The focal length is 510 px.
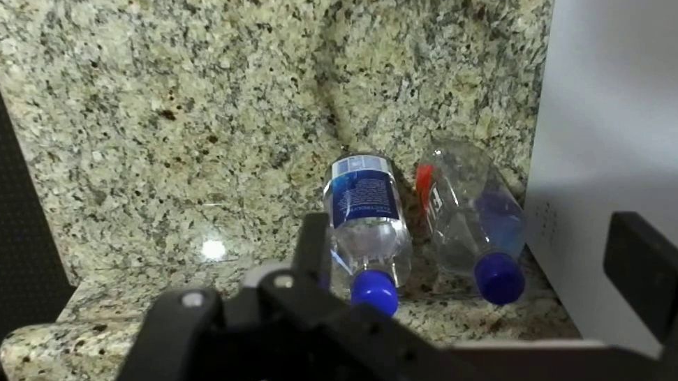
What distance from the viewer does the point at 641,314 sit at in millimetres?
136

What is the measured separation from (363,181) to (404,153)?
80mm

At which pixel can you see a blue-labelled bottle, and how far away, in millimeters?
(366,206), 376 millimeters

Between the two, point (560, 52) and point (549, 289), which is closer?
point (560, 52)

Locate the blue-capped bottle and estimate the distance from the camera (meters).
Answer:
(471,220), 0.358 meters

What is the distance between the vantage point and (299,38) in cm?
42.4

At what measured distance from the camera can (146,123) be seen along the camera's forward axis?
454mm

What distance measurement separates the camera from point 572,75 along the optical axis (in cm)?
38.2

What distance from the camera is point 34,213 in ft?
4.666

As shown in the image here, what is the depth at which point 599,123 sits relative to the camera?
1.119 feet

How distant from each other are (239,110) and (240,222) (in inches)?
4.43

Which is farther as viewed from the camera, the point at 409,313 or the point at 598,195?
the point at 409,313

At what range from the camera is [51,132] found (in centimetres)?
45.6

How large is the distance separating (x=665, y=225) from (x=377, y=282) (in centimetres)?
17.0

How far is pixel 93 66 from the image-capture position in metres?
0.432

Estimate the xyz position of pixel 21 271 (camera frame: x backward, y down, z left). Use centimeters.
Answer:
(-151.1, 22.8, 88.5)

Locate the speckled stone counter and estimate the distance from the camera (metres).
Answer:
(170, 70), 0.434 metres

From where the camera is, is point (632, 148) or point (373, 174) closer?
point (632, 148)

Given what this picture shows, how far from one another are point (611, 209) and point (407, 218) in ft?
0.692

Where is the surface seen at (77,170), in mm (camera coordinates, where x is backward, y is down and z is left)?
(-473, -18, 231)
